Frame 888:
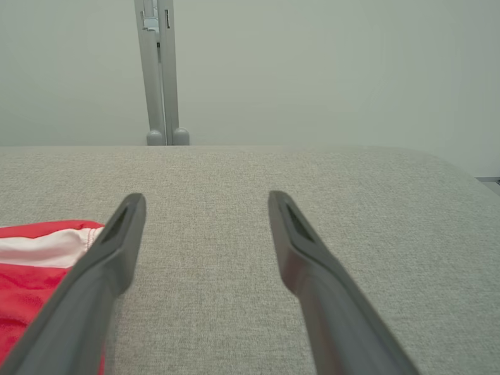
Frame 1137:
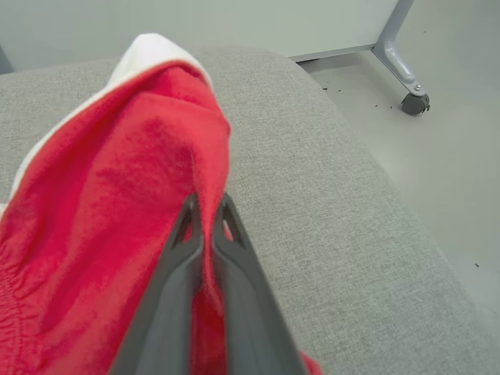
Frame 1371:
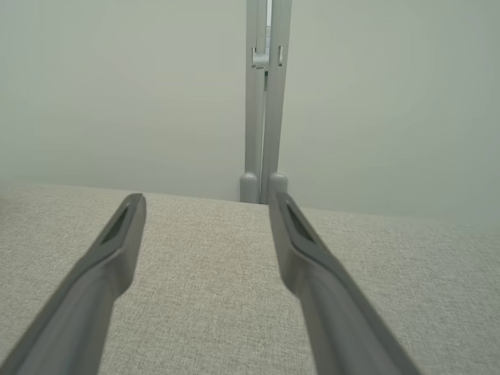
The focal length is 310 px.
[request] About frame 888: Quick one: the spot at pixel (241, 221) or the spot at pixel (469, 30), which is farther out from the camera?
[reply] The spot at pixel (469, 30).
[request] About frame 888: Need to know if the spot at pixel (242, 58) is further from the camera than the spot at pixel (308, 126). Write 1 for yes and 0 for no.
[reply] 0
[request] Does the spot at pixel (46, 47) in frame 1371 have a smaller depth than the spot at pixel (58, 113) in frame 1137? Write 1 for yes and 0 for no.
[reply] 0
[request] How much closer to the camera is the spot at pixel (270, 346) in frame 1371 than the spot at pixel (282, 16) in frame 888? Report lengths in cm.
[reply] 41 cm.
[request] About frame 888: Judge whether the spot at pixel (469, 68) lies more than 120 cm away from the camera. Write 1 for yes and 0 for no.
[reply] 0
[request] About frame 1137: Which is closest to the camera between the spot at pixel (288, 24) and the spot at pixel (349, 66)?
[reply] The spot at pixel (288, 24).
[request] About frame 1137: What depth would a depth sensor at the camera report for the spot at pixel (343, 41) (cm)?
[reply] 79 cm.
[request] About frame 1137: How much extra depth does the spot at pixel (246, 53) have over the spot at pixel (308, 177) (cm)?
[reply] 9 cm.
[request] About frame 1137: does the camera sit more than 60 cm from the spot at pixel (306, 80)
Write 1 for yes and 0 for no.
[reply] 0
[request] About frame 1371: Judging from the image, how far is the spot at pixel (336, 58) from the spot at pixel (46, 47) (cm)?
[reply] 56 cm.
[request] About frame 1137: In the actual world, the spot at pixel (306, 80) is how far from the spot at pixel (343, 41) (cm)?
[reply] 55 cm.
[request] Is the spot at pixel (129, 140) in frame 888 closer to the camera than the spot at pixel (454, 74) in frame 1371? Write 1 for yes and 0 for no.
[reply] 0
